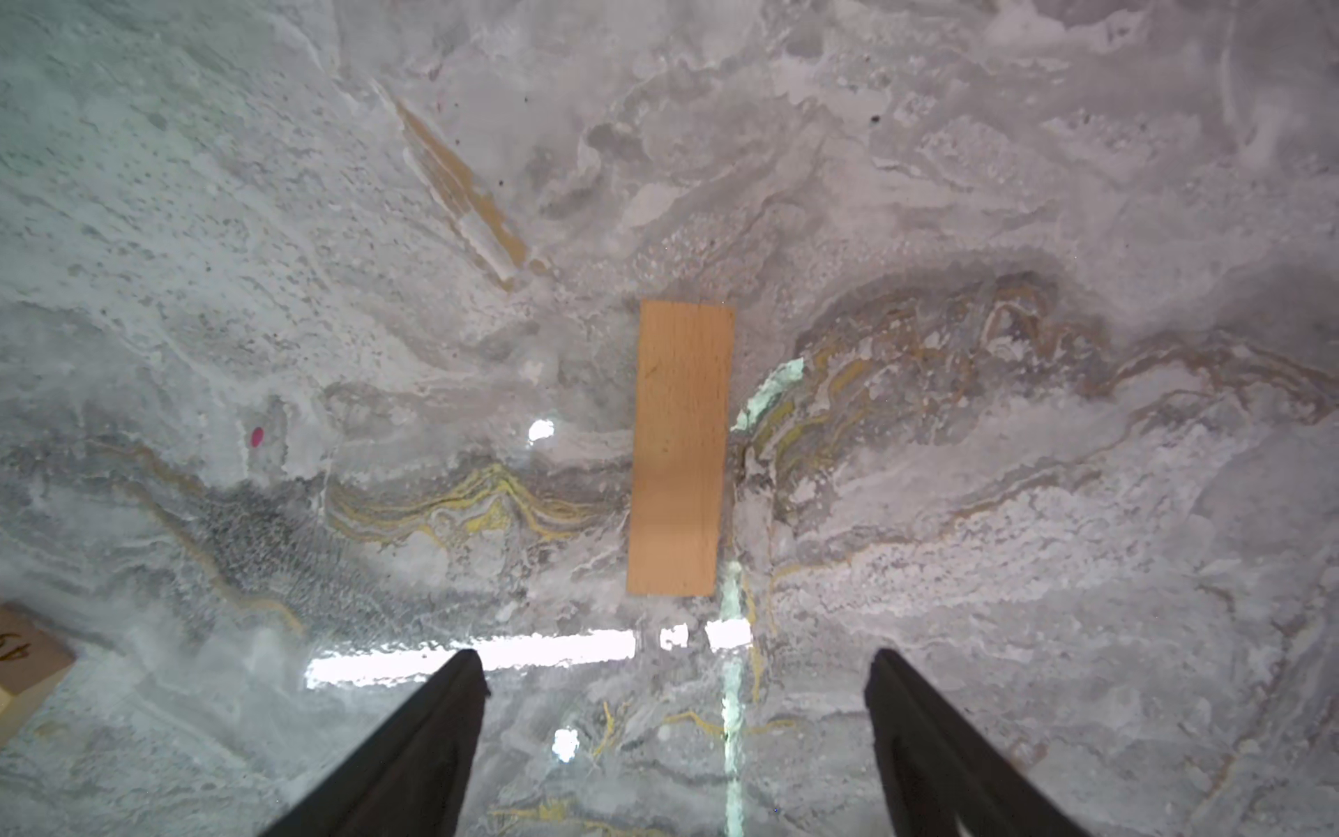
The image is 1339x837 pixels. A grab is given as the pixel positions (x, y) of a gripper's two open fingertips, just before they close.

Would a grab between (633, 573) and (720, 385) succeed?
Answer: No

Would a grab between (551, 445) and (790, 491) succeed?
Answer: Yes

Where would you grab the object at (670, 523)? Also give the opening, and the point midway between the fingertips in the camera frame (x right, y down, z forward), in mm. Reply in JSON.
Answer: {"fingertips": [[594, 441], [756, 448]], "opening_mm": 47, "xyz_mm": [2, 9, 136]}

